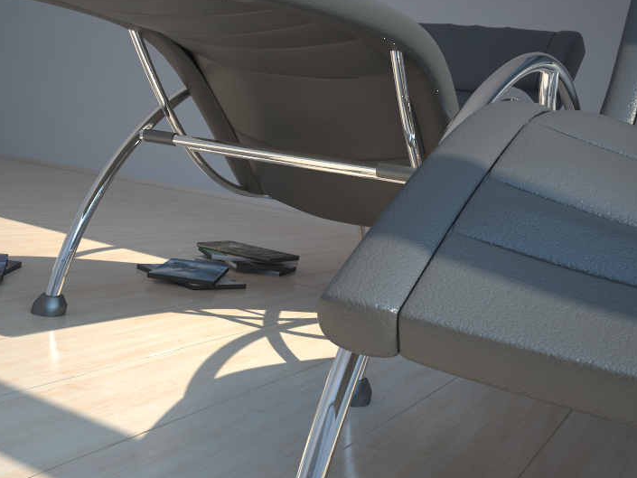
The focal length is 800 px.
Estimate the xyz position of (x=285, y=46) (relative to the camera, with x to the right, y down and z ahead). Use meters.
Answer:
(-0.06, -0.37, 1.54)

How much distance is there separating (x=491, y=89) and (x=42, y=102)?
566 cm

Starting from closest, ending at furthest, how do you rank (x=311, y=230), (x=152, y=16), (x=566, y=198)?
(x=566, y=198) → (x=152, y=16) → (x=311, y=230)

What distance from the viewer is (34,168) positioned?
5.88 metres

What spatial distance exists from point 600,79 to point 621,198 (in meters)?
3.86

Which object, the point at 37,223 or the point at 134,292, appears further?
the point at 37,223

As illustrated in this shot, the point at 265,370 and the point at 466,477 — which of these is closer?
the point at 466,477

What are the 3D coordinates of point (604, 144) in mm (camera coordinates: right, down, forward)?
(324, -107, 904)

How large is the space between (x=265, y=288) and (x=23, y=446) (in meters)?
1.39

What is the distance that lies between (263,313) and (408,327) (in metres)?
1.54

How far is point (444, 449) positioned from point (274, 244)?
2279 mm

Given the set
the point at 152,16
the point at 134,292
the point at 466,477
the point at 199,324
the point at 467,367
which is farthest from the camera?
the point at 134,292

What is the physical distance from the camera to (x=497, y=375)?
0.57 m

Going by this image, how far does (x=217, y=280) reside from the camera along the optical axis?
7.81ft

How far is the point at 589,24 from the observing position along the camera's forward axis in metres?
4.35

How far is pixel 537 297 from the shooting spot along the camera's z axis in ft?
1.98

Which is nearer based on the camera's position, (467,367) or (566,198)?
(467,367)

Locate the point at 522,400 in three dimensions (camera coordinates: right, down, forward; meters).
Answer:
(0.42, 0.33, 1.61)

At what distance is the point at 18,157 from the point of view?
6.39m

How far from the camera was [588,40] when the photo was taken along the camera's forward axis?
4355 mm

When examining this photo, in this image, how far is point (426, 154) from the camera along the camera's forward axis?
1.87m

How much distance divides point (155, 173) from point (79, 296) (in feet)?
12.6

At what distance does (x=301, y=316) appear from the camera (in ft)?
6.96
